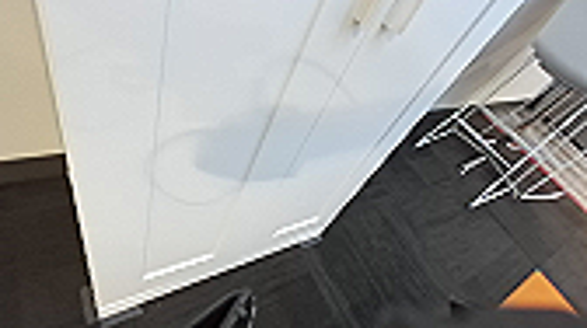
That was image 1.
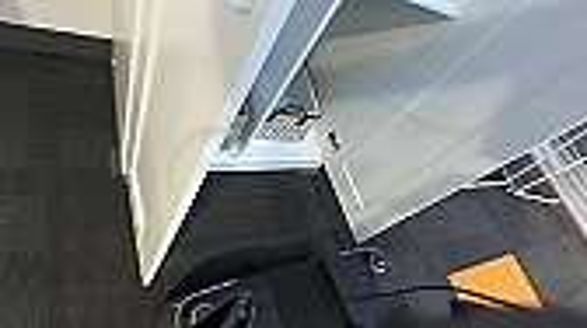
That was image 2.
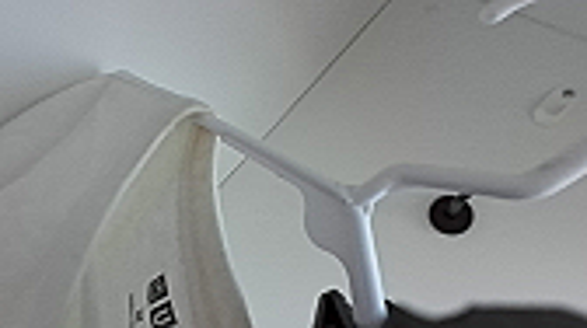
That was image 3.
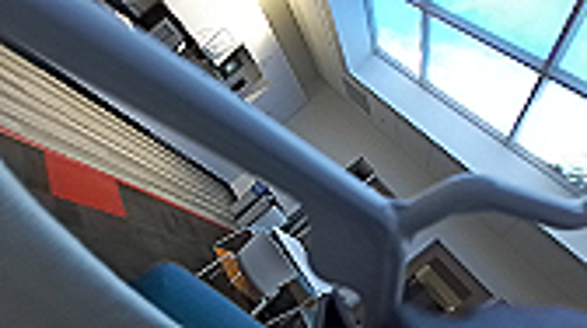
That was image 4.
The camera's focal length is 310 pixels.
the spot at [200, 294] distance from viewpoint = 1.2 m
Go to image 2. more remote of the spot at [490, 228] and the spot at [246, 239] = the spot at [490, 228]
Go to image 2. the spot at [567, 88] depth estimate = 0.6 m
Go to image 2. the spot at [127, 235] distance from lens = 0.9 m
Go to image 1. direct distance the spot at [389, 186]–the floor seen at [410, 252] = 0.4 m
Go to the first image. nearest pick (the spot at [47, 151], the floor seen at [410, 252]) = the spot at [47, 151]
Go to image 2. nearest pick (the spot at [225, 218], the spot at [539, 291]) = the spot at [225, 218]
